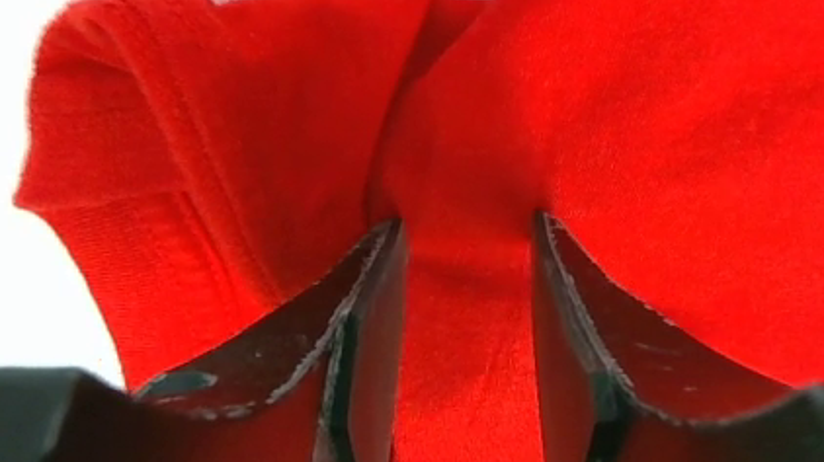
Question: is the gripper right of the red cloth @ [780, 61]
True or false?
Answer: False

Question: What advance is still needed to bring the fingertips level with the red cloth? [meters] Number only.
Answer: 0.025

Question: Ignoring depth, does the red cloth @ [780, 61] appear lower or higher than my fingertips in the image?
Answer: Higher

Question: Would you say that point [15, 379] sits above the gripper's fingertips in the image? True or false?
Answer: False

